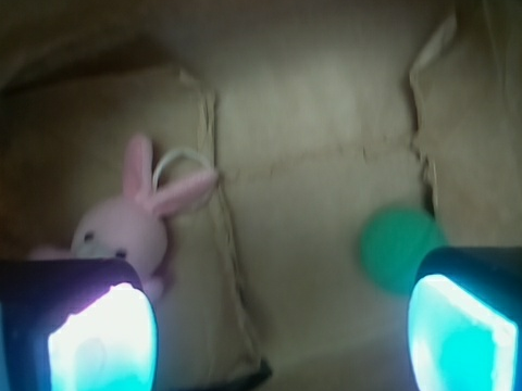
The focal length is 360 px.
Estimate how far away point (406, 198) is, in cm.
17.9
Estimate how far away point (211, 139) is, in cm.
17.1
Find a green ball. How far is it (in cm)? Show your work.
Position in the image: (398, 246)
Edges: (372, 280), (422, 211)
Apparent size = sqrt((422 - 372)^2 + (280 - 211)^2) = 85 px
Real size: about 3.8 cm
Distance from the camera = focal length * real size / apparent size = 360 * 3.8 / 85 = 16.1 cm
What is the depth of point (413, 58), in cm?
17.3
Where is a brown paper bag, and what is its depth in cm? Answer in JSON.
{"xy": [309, 108], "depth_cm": 17.7}
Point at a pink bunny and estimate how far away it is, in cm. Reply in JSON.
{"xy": [133, 222], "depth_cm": 14.7}
